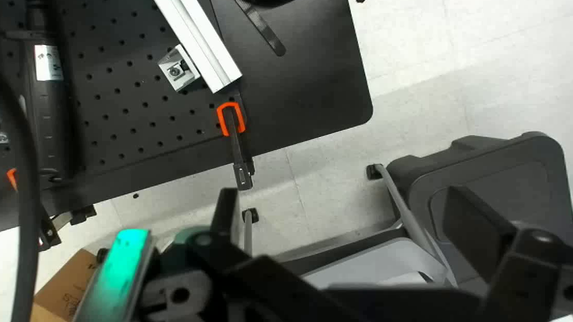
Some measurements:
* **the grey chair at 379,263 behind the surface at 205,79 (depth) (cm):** 24.4
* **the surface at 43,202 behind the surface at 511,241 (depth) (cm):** 35.7
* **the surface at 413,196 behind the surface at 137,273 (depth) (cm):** 93.6
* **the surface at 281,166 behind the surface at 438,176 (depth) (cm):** 26.3
